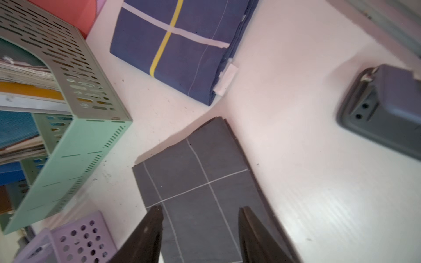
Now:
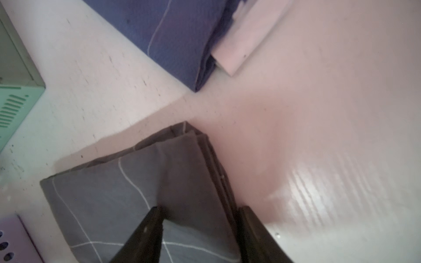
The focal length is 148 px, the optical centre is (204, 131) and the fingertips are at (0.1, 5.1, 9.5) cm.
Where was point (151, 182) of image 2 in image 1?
[203, 146]
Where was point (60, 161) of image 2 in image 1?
[138, 159]
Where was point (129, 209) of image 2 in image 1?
[189, 167]
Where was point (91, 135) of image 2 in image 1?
[157, 140]
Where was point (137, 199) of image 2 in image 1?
[193, 160]
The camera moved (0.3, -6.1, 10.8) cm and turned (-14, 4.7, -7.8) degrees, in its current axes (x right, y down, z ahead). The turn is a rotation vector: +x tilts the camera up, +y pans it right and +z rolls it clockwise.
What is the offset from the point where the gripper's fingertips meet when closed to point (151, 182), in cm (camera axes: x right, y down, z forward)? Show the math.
Same point in image 1: (203, 146)
Lens distortion: small
Corrected for the turn = (203, 146) rotated by (14, -4.7, 7.8) degrees = (191, 109)
Parallax in y = 109 - 182 = -73 px
Pixels from centre = 109 - 131 = -22 px
Depth = (focal length × move down - pixels from centre × move ahead) / parallax = (148 × (-6.1) - (-22) × 10.8) / (-73) = (-902.8 - (-237.6)) / (-73) = -665.2 / (-73) = 9.1 cm
Right of the camera ≈ -3.3 cm
Down from the camera ≈ 2.9 cm
Offset = (right, down, depth) - fingertips = (-3.3, 2.9, 9.1) - (0.1, 5.1, 9.5) = (-3.4, -2.2, -0.4) cm
Between the fingers? no
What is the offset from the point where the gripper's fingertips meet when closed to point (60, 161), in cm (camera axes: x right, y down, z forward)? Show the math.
Same point in image 1: (138, 159)
Lens distortion: small
Corrected for the turn = (138, 159) rotated by (14, -4.7, 7.8) degrees = (123, 113)
Parallax in x = 123 - 60 = 63 px
Pixels from centre = 123 - 204 = -81 px
Depth = (focal length × move right - pixels from centre × move ahead) / parallax = (148 × 0.3 - (-81) × 10.8) / 63 = (44.4 - (-874.8)) / 63 = 919.2 / 63 = 14.6 cm
Right of the camera ≈ -14.3 cm
Down from the camera ≈ 2.8 cm
Offset = (right, down, depth) - fingertips = (-14.3, 2.8, 14.6) - (0.1, 5.1, 9.5) = (-14.4, -2.3, 5.1) cm
Between the fingers? no
